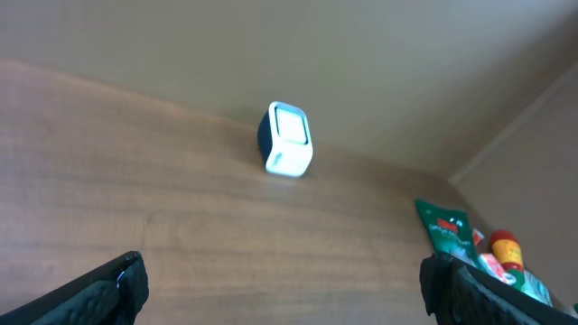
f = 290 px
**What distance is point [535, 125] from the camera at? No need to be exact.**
84cm

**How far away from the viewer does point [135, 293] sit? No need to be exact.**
9cm

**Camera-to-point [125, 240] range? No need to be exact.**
32cm

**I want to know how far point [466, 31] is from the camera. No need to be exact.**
64cm

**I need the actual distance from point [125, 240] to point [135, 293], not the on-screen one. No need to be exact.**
27cm

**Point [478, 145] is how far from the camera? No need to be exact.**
92cm

